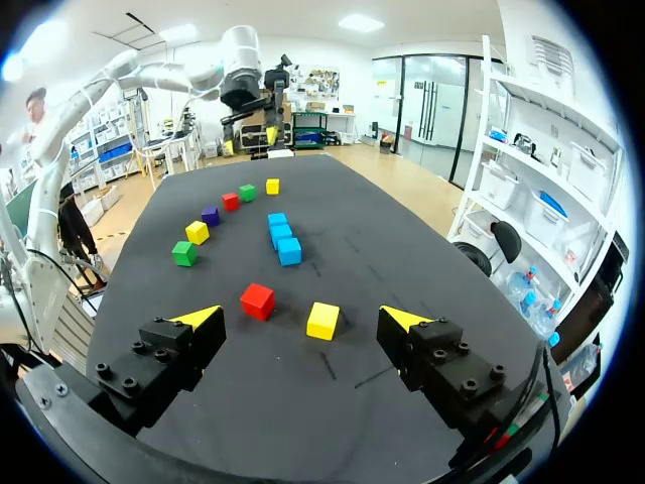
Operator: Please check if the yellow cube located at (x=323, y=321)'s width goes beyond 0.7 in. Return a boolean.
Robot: True
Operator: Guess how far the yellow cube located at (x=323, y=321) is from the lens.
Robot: 21.4 cm
